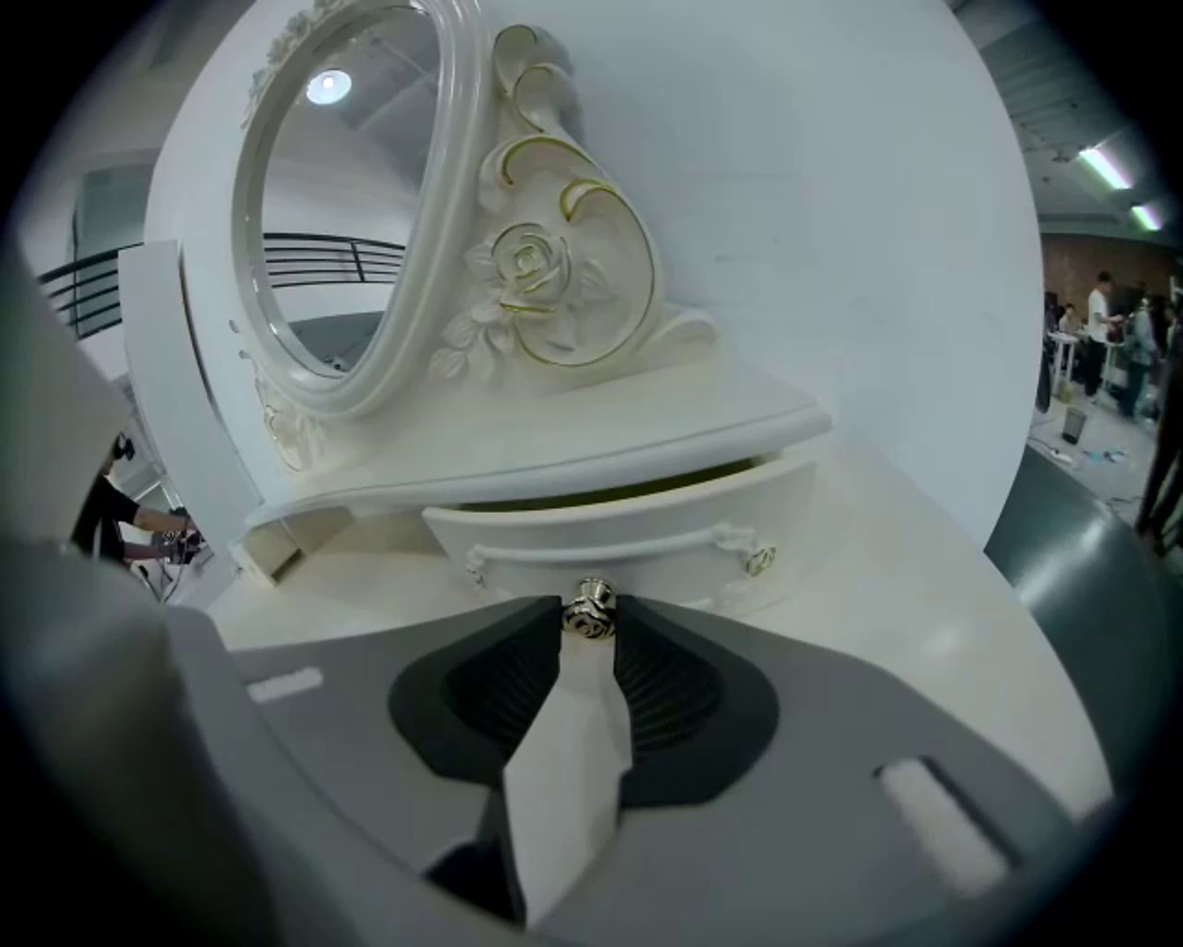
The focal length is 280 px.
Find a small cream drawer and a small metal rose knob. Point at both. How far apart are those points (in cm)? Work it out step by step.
Small cream drawer: pixel (716, 544), depth ≈ 8.8 cm
Small metal rose knob: pixel (588, 616), depth ≈ 8.8 cm
Difference across the image ≈ 5.0 cm
Depth difference = 8.8 − 8.8 = 0.0 cm
Straight-line distance = √(difference across the image² + depth difference²) = √(5.0² + 0.0²) = 5.0 cm
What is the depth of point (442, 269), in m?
0.182
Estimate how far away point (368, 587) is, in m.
0.219
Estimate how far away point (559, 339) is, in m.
0.202
